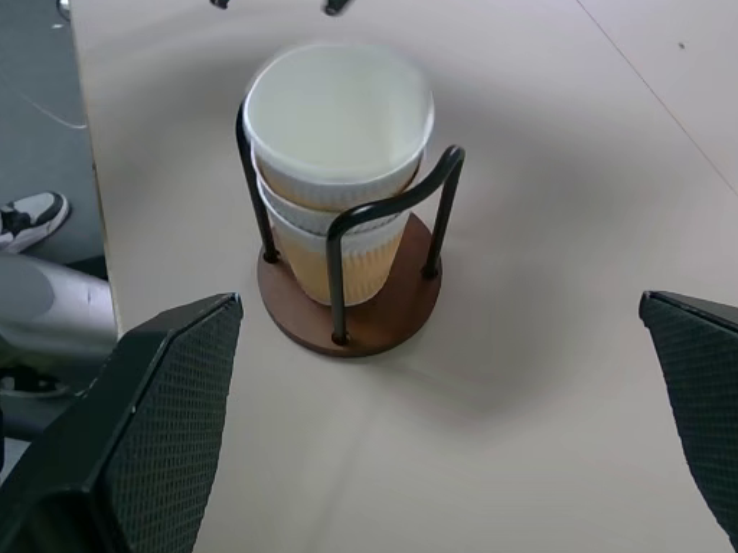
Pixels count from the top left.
Question: Now find how far point (688, 336) is from the paper cups located at (335, 163). Measure in m. A rough figure will do. Just the number.
Answer: 0.13

Question: Judge whether the paper cups located at (335, 163) lies more than 0.12 meters away from the camera. (Y/N)
Answer: Y

Question: Depth to point (474, 280), please. Measure in m. A rough figure will do. Just the number.
Answer: 0.33

Question: What's the camera depth reading for point (655, 117), in m? A rough figure will do. Just the number.
Answer: 0.41

Question: How far from the camera would you say point (466, 432) is, in m? A rough figure will do. Just the number.
Answer: 0.29

Question: farther from camera: point (166, 421) or point (310, 143)?
Answer: point (310, 143)

